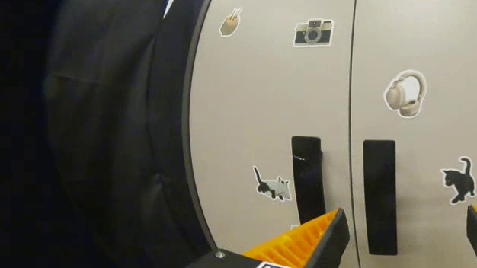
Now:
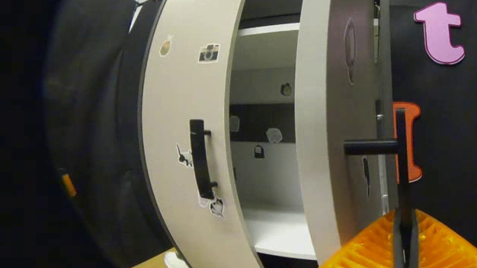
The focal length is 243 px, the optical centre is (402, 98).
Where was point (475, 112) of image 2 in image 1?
out of view
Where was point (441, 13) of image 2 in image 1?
out of view
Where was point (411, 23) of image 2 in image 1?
out of view
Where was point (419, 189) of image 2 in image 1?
out of view
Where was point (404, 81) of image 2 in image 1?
out of view
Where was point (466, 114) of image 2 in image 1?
out of view
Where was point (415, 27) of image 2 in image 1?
out of view
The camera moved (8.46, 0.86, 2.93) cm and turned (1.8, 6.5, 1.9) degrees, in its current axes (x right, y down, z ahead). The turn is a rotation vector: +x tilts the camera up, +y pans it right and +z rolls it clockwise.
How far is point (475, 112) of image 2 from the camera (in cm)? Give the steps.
In image 1: out of view, so can't triangulate
Estimated depth ≈ 81.8 cm
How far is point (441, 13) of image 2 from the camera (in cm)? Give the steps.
In image 1: out of view, so can't triangulate
Estimated depth ≈ 85.8 cm
